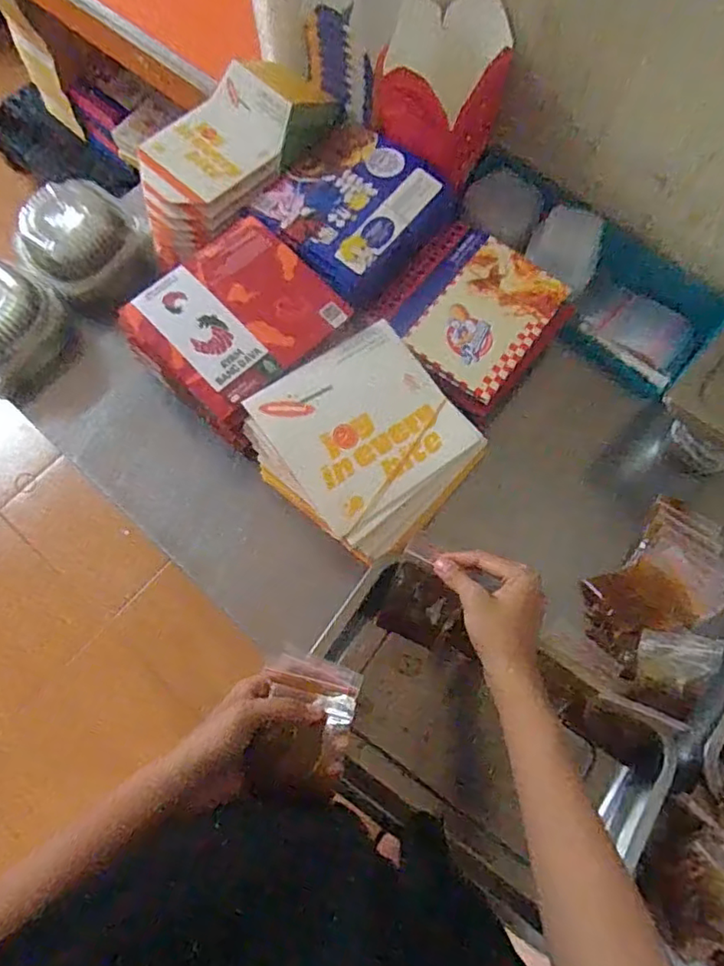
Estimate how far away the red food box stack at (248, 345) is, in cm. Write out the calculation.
Endpoints: (118, 319), (248, 448)
True span ≈ 19.3 cm
Span in the image = √((248 − 118)² + (448 − 319)²) = 183 px
Focal length ≈ 600 px
Depth = focal length × true span / span in the image = 600 × 19.3 / 183 = 63.3 cm
